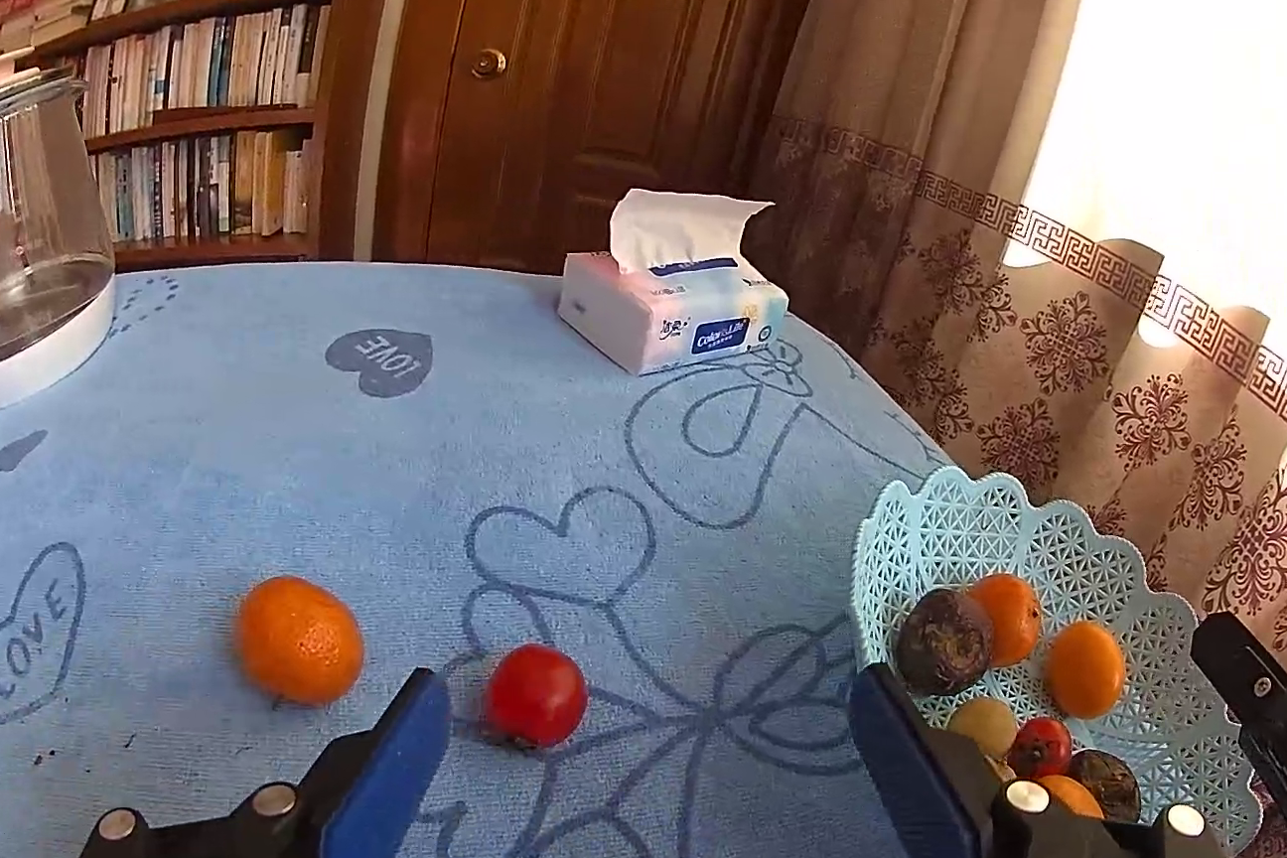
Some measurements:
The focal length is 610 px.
**From the viewpoint of the camera, is the orange at <300, 649> to the right or left of the cherry tomato at <537, 698>?**
left

**Is the width of the cherry tomato at <537, 698> under 0.017 m?**
no

**Must the dark brown fruit at <945, 636> go left or right to be in the horizontal centre of the picture?**
left

